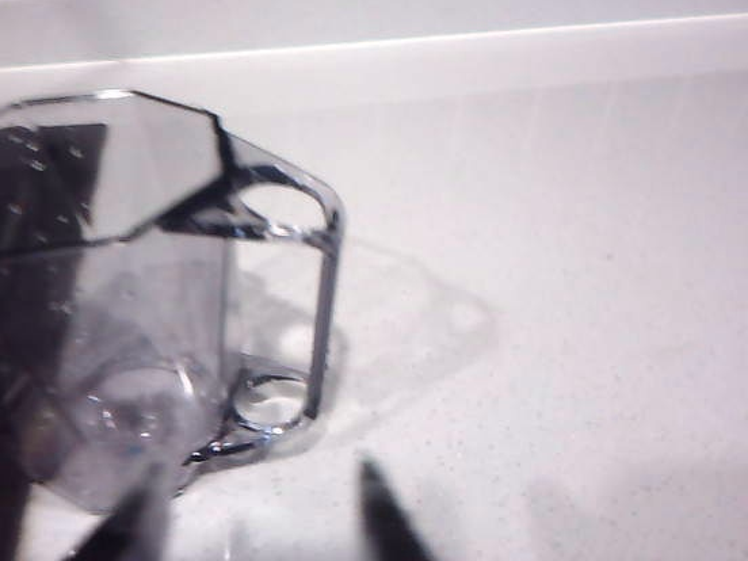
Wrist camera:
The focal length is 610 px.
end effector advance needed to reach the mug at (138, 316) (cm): 5
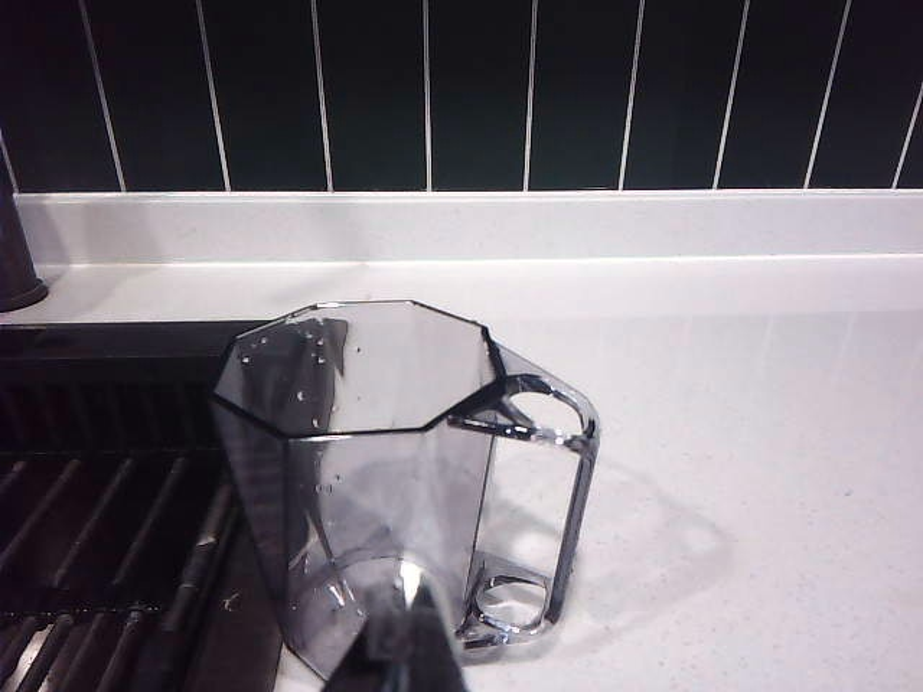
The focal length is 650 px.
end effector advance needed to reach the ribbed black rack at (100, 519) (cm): 19
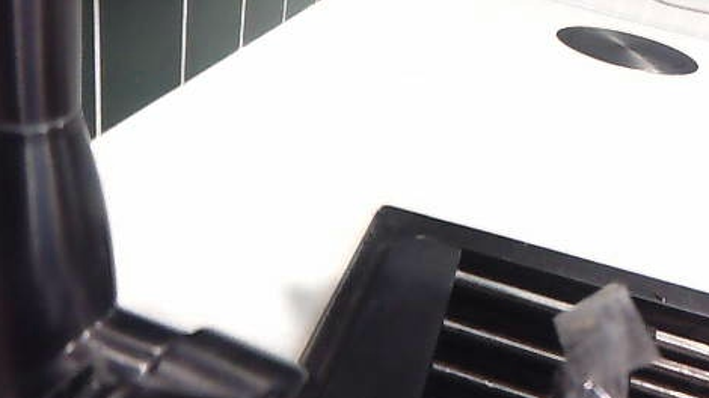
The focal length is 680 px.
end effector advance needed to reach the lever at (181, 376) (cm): 4
